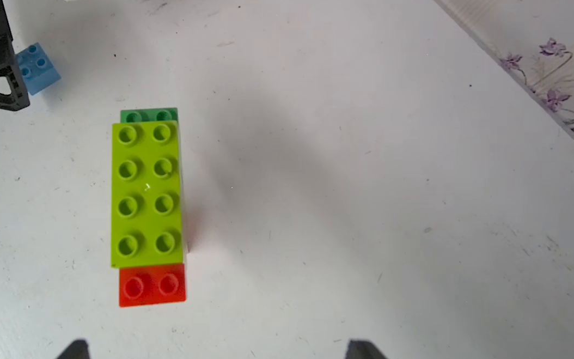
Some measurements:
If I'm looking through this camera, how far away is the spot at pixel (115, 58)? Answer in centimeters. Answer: 33.5 centimeters.
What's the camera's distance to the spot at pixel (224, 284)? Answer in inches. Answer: 12.1 inches.
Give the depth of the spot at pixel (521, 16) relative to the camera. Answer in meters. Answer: 0.438 meters.
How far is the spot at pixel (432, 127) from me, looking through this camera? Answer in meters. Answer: 0.400 meters.
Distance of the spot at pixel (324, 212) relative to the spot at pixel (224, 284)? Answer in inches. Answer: 4.3 inches.
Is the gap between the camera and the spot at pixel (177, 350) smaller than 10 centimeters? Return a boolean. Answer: False
